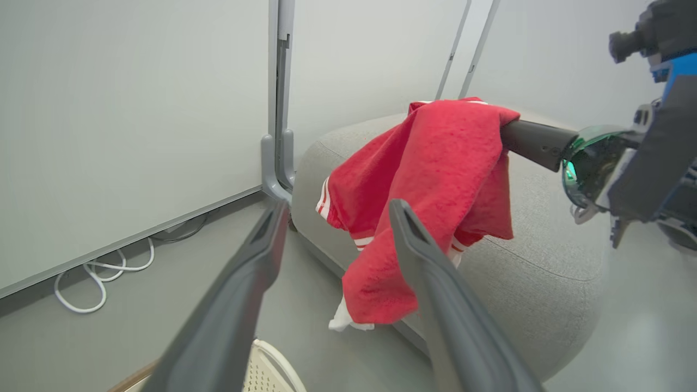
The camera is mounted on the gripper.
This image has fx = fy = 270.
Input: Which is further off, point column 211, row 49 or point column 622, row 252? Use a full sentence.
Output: Between point column 211, row 49 and point column 622, row 252, the one lying at greater depth is point column 622, row 252.
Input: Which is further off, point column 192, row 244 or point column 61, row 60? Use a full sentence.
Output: Between point column 192, row 244 and point column 61, row 60, the one lying at greater depth is point column 192, row 244.
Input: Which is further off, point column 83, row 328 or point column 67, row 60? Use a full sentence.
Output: Between point column 83, row 328 and point column 67, row 60, the one lying at greater depth is point column 83, row 328.
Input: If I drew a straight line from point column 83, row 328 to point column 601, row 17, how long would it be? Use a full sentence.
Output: The distance from point column 83, row 328 to point column 601, row 17 is 1819 mm.
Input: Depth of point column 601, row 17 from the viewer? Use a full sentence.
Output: Point column 601, row 17 sits 954 mm from the camera.
